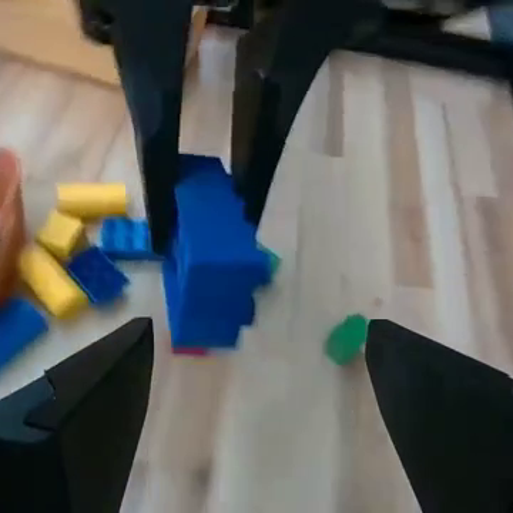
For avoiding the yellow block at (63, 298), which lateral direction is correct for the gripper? right
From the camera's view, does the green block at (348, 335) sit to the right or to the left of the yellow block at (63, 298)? right
